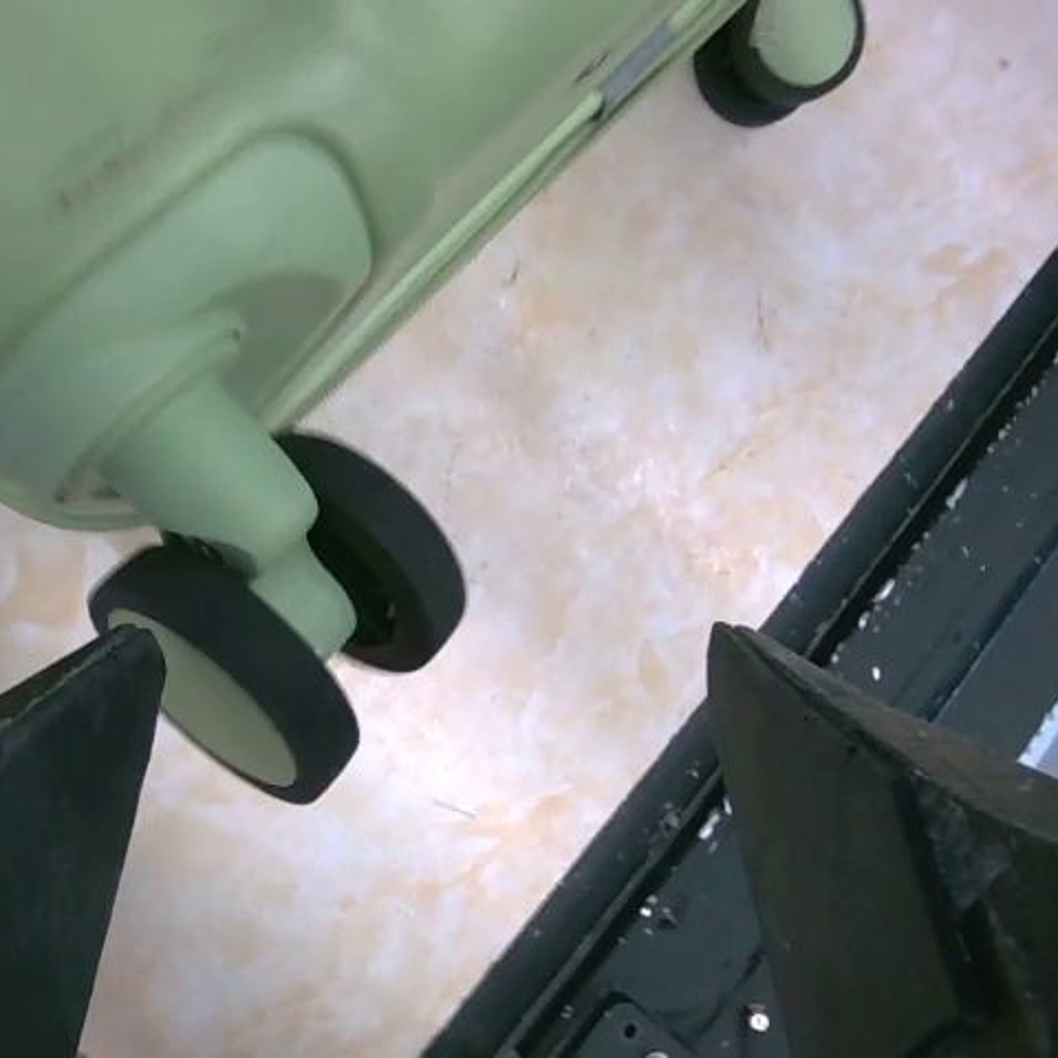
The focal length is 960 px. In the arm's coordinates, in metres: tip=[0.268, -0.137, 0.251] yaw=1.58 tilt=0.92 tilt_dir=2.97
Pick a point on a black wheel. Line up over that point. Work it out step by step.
Black wheel: pixel (380, 545)
Where the gripper would land: (381, 632)
Gap right in the picture: about -0.003 m
Gap up in the picture: about 0.017 m
Picture right, in the arm's axes = (cos(yaw), sin(yaw)) = (cos(1.58), sin(1.58)) = (-0.009, 1.000)
Picture up, in the arm's axes = (-sin(yaw), cos(yaw)) = (-1.000, -0.009)
Move = gap right * picture right + gap up * picture up = -0.003 * (-0.009, 1.000) + 0.017 * (-1.000, -0.009) = (-0.017, -0.003) m
New position = tip + move = (0.268, -0.137) + (-0.017, -0.003) = (0.251, -0.140) m
Length of the move = sqrt((-0.017)^2 + (-0.003)^2) = 0.017 m
Lined up already (within 0.02 m)? 0.017 < 0.02, so yes
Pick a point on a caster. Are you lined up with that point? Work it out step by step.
Caster: pixel (776, 56)
Where the gripper would land: (381, 632)
Gap right in the picture: about 0.194 m
Gap up in the picture: about 0.224 m
Picture right, in the arm's axes = (cos(yaw), sin(yaw)) = (cos(1.58), sin(1.58)) = (-0.009, 1.000)
Picture up, in the arm's axes = (-sin(yaw), cos(yaw)) = (-1.000, -0.009)
Move = gap right * picture right + gap up * picture up = 0.194 * (-0.009, 1.000) + 0.224 * (-1.000, -0.009) = (-0.226, 0.192) m
New position = tip + move = (0.268, -0.137) + (-0.226, 0.192) = (0.042, 0.055) m
Length of the move = sqrt((-0.226)^2 + 0.192^2) = 0.297 m
Lined up (within 0.02 m)? 0.297 >= 0.02, so no
